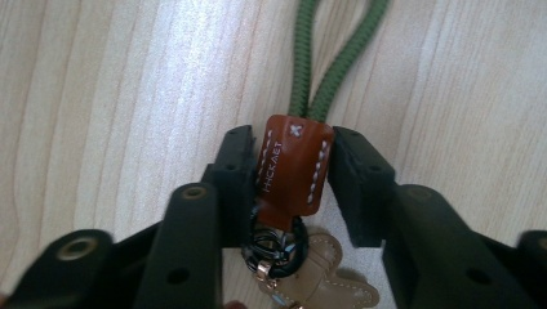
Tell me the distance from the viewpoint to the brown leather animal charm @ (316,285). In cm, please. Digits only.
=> 11.2
